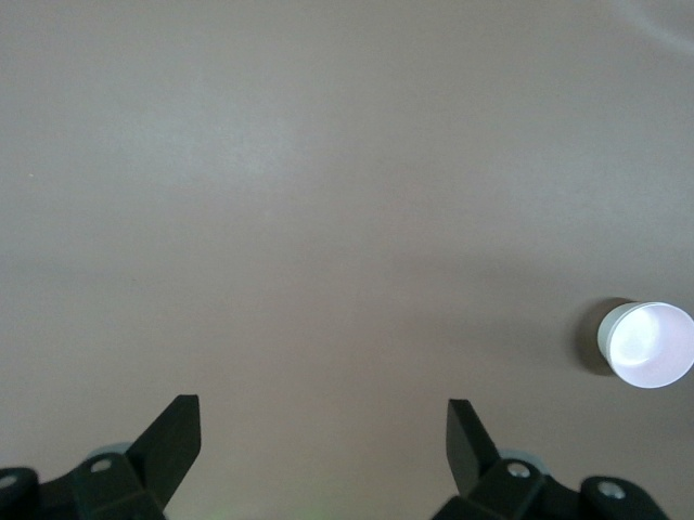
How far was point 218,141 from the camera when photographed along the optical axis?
59.2 centimetres

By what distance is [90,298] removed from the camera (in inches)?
24.87

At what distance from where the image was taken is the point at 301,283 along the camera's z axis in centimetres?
61.9

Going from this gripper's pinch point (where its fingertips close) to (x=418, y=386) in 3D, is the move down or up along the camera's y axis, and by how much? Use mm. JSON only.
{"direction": "down", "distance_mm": 123}

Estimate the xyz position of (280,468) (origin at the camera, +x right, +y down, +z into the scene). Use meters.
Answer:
(-0.111, 0.324, 0.665)

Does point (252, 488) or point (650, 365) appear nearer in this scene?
point (650, 365)

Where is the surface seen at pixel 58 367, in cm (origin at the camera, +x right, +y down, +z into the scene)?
(-45.6, 16.1, 65.0)

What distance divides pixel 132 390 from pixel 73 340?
11.9 cm

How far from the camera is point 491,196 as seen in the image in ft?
1.945

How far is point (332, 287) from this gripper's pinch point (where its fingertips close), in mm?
456

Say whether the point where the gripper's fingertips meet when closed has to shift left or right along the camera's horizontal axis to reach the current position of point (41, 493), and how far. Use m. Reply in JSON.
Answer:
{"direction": "left", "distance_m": 0.065}

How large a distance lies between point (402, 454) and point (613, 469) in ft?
1.072

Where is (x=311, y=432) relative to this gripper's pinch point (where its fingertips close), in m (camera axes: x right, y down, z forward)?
(-0.050, 0.200, 0.490)

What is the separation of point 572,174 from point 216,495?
0.733m

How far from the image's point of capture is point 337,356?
24.98 inches

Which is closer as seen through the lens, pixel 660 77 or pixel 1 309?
pixel 660 77

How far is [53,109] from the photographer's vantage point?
1.940 ft

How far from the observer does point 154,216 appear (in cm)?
61.0

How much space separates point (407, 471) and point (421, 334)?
0.743 ft

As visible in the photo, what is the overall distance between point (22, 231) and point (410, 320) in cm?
59.1

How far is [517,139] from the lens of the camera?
580mm

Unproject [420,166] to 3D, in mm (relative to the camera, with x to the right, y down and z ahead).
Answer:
(98, -138, 589)

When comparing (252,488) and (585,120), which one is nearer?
(585,120)

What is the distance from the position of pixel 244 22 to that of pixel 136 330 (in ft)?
1.554

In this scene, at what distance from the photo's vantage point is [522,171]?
1.923 ft
